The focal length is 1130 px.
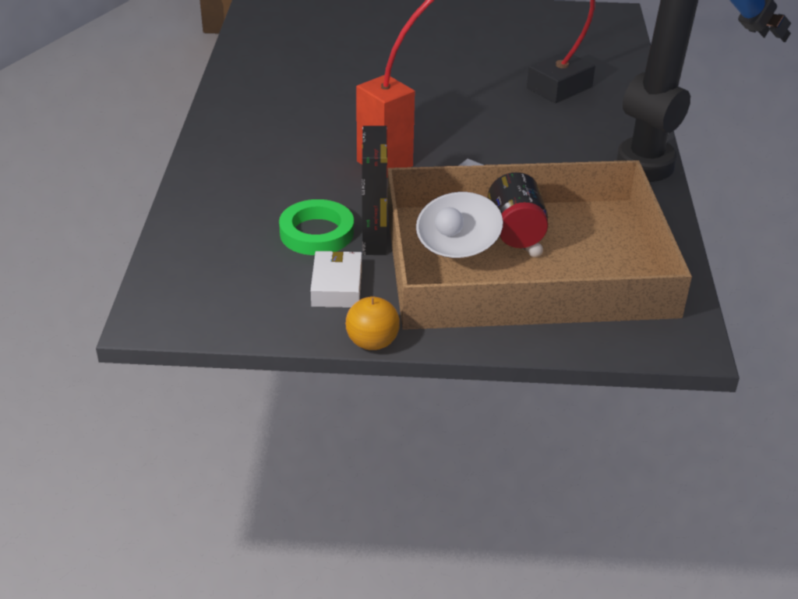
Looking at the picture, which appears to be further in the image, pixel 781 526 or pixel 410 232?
pixel 781 526

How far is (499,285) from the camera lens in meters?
1.544

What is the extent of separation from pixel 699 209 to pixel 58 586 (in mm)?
2088

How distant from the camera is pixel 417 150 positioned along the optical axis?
76.70 inches

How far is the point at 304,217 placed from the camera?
5.823ft

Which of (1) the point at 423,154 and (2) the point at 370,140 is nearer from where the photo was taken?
(2) the point at 370,140

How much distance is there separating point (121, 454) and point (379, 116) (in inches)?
45.28

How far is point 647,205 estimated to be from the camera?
1.735 metres

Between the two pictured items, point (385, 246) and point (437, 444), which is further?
point (437, 444)

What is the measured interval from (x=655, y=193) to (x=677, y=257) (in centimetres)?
28.1

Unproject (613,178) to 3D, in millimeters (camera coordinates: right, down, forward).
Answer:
(343, -193, 1804)

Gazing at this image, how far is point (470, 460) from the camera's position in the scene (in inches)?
100.56

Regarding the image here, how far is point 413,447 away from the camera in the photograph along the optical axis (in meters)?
2.583

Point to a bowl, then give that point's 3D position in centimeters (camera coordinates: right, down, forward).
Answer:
(472,231), at (11.0, -10.2, 168.1)

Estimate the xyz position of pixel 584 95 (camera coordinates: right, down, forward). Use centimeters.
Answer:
(34.7, -38.0, 210.7)

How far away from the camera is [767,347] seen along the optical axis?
2870mm

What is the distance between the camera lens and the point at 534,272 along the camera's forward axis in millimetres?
1680

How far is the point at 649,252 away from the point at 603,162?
168 millimetres
